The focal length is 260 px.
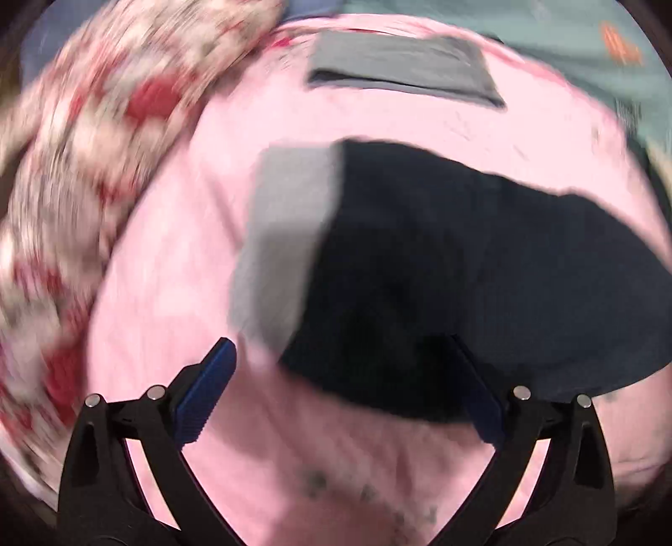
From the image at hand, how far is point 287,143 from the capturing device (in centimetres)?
19.7

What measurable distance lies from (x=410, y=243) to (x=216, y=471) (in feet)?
0.505

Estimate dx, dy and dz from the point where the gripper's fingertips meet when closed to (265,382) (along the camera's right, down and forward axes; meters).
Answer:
(-0.036, 0.024, -0.012)

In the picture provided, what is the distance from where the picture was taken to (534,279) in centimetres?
11.9

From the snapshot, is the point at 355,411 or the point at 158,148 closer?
the point at 355,411

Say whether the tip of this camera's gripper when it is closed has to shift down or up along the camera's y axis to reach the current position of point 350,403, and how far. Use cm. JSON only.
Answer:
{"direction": "down", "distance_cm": 3.1}

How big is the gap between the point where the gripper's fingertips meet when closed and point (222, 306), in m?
0.067

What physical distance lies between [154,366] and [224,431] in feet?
0.197

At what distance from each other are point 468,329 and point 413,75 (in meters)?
0.279

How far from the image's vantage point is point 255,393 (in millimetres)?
116

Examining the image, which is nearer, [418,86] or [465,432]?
[465,432]

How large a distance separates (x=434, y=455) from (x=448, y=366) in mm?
52

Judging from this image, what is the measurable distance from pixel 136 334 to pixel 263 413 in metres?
0.103

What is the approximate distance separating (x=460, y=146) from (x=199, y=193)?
228 mm

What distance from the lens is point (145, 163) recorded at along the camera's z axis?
17.8 centimetres

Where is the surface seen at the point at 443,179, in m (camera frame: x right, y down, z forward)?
(0.060, -0.049, 0.130)

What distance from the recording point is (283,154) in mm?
120

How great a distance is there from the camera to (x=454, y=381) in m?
0.092

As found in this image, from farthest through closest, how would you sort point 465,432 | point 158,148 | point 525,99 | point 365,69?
1. point 525,99
2. point 365,69
3. point 158,148
4. point 465,432

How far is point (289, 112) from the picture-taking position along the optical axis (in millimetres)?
218

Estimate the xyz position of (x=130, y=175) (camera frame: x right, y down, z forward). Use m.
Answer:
(-0.178, -0.080, 0.162)

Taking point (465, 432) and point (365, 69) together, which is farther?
point (365, 69)

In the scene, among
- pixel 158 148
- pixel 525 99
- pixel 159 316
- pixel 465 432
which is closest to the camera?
pixel 465 432

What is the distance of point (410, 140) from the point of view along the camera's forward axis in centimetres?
19.9

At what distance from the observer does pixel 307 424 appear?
0.109m

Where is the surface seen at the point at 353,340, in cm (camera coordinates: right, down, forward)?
(0.7, 2.8, 9.7)

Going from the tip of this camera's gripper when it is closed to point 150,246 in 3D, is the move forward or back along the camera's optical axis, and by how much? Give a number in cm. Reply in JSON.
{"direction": "forward", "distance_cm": 3.2}
